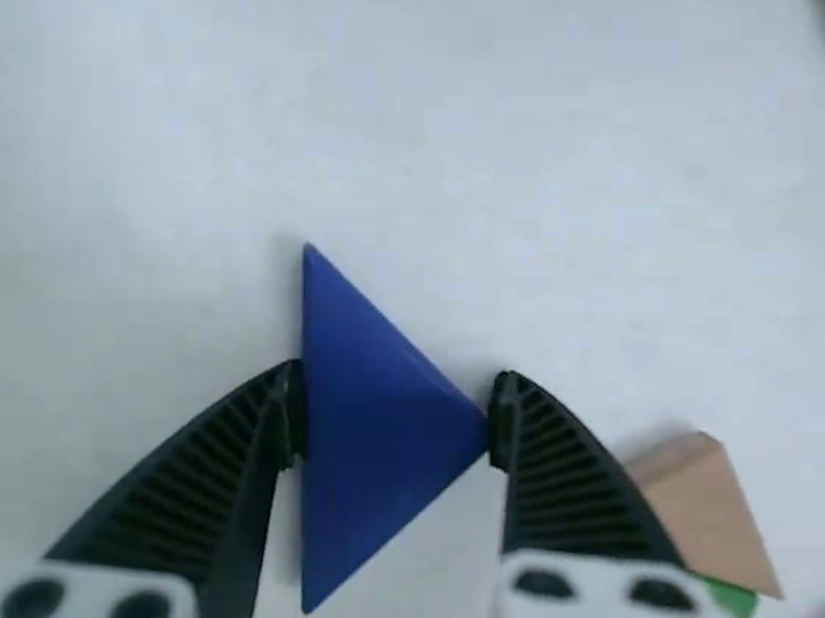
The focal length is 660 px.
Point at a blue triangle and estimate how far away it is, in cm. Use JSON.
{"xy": [368, 409], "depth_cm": 12.3}
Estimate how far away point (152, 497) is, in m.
0.091
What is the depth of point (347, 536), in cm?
12.6
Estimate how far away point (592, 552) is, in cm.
8.5
